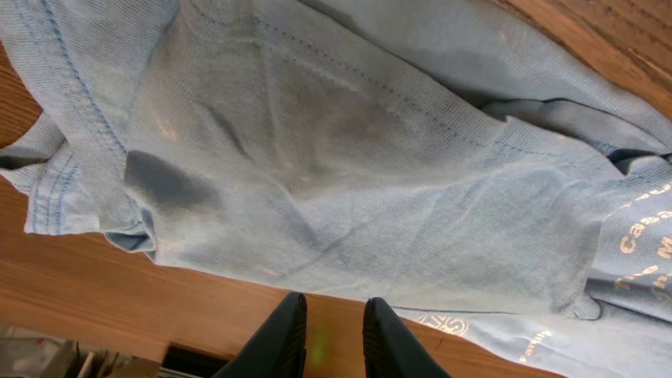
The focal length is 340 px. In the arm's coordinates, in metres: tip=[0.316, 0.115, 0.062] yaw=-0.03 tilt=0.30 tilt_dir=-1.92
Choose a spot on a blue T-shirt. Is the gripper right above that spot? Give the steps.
Blue T-shirt: at (347, 158)
Going straight down, the gripper lands at: (351, 160)
Error right in the picture ≈ 0.000 m
Error up in the picture ≈ 0.014 m
Picture right, in the arm's axes = (cos(yaw), sin(yaw)) = (cos(-0.03), sin(-0.03)) = (1.000, -0.030)
Picture up, in the arm's axes = (-sin(yaw), cos(yaw)) = (0.030, 1.000)
Move = error right · picture right + error up · picture up = 0.000 · (1.000, -0.030) + 0.014 · (0.030, 1.000) = (0.000, 0.014) m
Target = tip + move = (0.316, 0.115) + (0.000, 0.014) = (0.316, 0.129) m
Distance to move = √(0.000² + 0.014²) = 0.014 m
Lined up (within 0.02 m)? 0.014 < 0.02, so yes
